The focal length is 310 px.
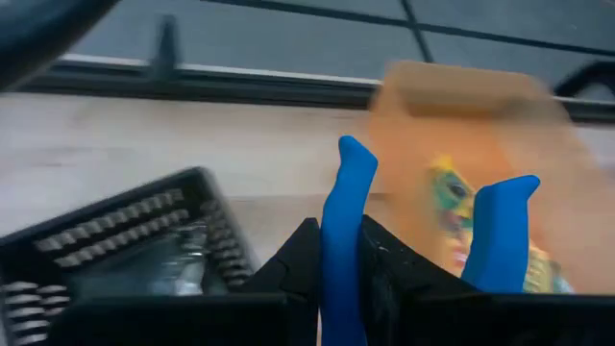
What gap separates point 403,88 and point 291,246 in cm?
25.8

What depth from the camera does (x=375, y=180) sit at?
0.987 ft

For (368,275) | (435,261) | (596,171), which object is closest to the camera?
(368,275)

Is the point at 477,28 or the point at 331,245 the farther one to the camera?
the point at 477,28

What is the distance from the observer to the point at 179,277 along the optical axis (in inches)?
8.43

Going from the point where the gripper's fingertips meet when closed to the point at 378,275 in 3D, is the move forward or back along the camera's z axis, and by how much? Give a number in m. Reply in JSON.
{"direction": "back", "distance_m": 0.035}

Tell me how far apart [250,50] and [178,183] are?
1.539 metres

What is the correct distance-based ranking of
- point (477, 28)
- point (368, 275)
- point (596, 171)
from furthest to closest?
point (477, 28) > point (596, 171) > point (368, 275)

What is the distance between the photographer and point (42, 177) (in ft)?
0.731

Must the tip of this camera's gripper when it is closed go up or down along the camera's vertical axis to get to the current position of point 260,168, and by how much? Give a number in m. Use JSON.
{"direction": "up", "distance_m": 0.025}

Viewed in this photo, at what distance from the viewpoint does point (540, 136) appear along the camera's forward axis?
32.7 centimetres

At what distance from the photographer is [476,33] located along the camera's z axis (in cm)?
227.7

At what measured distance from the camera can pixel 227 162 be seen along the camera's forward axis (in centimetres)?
26.8

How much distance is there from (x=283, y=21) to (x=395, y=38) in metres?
0.728

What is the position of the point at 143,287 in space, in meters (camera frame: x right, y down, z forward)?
(-0.111, 0.075, 0.206)

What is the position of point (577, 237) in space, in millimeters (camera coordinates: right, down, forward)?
(257, 59, 295)

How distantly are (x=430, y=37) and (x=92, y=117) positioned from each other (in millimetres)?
2286

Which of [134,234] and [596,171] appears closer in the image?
[134,234]

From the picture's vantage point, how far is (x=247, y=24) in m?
1.664

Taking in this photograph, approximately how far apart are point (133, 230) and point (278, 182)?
117 mm

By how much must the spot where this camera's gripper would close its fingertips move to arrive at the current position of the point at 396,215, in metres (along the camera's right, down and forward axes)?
(0.069, 0.017, 0.175)

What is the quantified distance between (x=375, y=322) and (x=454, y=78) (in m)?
0.286

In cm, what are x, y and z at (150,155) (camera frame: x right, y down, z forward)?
(-13.0, -1.7, 25.2)

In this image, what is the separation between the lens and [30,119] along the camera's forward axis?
0.786 feet

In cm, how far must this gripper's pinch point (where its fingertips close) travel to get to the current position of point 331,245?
1.6

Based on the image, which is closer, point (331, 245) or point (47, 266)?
point (331, 245)

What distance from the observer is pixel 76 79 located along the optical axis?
9.88 inches
